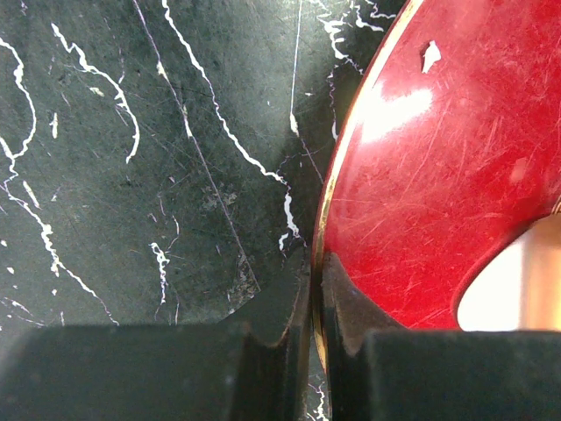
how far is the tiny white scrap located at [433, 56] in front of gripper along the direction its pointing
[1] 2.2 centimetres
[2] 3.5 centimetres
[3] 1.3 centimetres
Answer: 2
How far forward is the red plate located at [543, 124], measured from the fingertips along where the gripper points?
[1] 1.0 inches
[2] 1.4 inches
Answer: 2
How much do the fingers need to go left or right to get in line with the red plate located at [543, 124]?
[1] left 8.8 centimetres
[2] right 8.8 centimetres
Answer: 2
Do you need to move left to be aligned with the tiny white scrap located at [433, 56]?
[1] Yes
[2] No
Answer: 2
